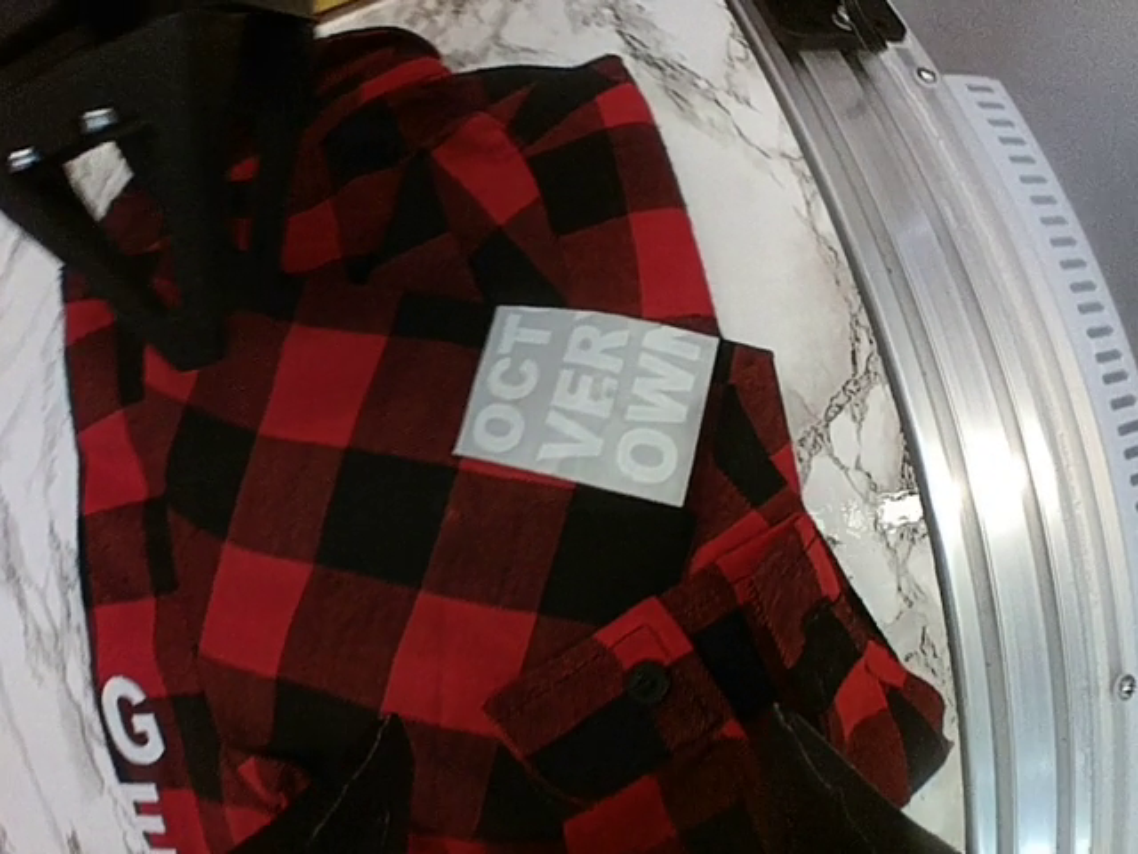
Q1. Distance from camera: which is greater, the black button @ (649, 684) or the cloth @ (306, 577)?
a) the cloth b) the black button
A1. a

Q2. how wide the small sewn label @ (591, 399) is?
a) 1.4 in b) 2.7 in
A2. b

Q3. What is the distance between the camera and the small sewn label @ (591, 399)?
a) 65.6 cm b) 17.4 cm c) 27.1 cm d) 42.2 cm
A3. b

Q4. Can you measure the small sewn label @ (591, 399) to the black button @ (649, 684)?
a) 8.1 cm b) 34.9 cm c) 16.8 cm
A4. a

